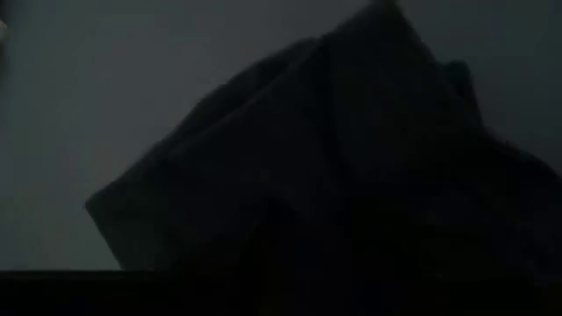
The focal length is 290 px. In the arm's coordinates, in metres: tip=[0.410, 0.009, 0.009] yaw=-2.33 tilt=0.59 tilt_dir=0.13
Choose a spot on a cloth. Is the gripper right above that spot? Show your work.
Cloth: pixel (330, 193)
Spot straight below the gripper: (327, 201)
Offset right in the image ≈ 0.001 m
Offset up in the image ≈ 0.004 m
Image right, in the arm's axes = (cos(yaw), sin(yaw)) = (cos(-2.33), sin(-2.33)) = (-0.688, -0.725)
Image up, in the arm's axes = (-sin(yaw), cos(yaw)) = (0.725, -0.688)
Move = offset right · image right + offset up · image up = 0.001 · (-0.688, -0.725) + 0.004 · (0.725, -0.688) = (0.002, -0.003) m
Target = tip + move = (0.410, 0.009) + (0.002, -0.003) = (0.412, 0.006) m
Distance to move = √(0.002² + (-0.003)²) = 0.004 m
Lined up (within 0.02 m)? 0.004 < 0.02, so yes
